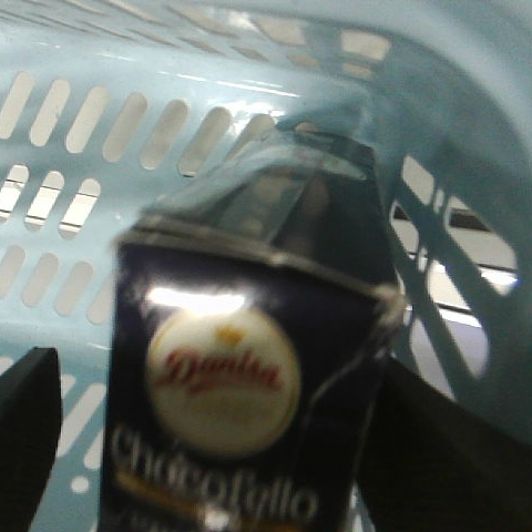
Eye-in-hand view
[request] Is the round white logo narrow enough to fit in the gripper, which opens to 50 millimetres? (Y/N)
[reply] Y
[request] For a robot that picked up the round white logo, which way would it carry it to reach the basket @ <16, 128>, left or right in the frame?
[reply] left
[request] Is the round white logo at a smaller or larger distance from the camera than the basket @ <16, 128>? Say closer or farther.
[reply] closer
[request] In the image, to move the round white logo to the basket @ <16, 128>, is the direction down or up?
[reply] up
